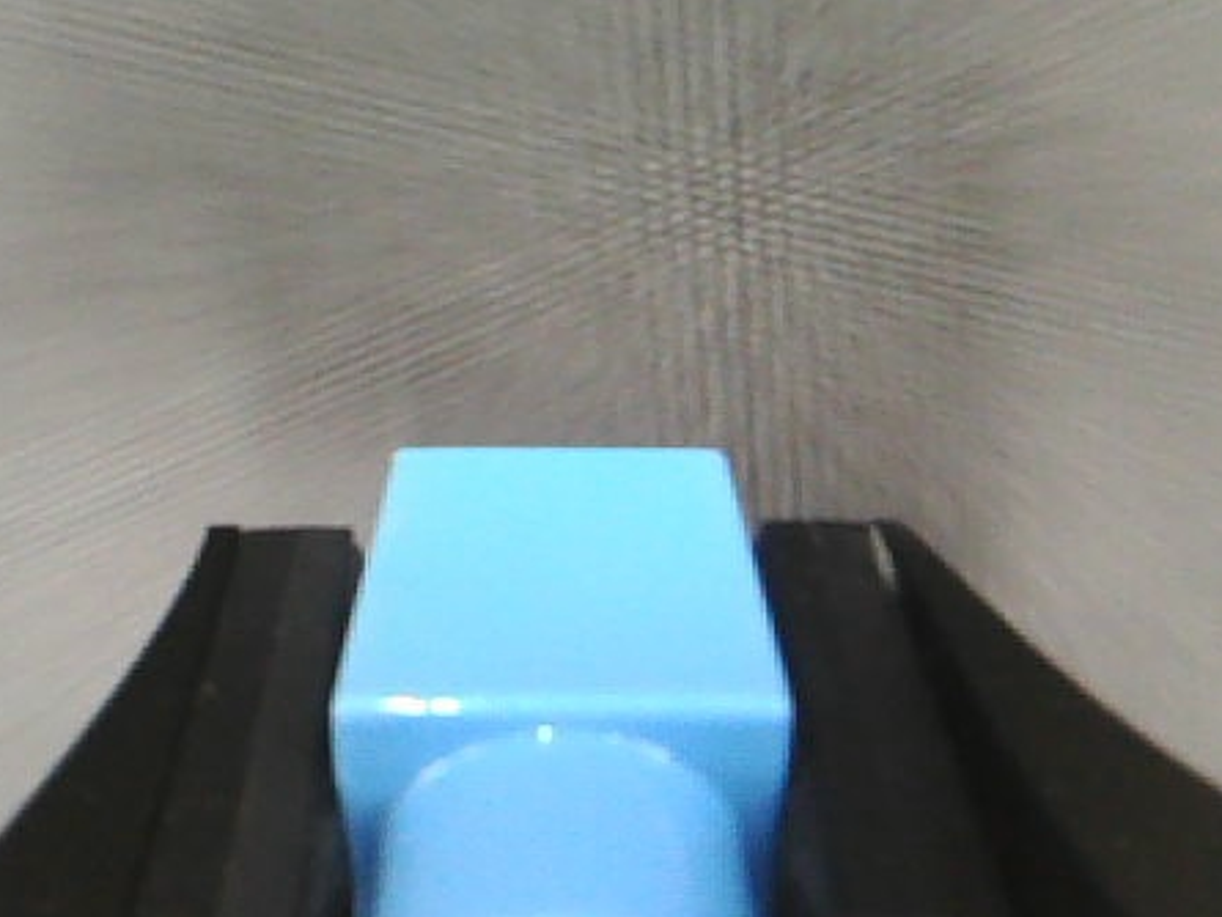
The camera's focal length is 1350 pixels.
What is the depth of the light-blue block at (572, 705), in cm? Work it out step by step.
Physical span ~ 2.8 cm
Edge pixels: (333, 705), (789, 705)
Apparent span = 789 - 333 = 456 px
Depth = focal length * physical span / apparent span = 1350 * 2.8 / 456 = 8.3 cm
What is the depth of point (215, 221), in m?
0.143
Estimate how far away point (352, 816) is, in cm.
8.4
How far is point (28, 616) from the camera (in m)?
0.160
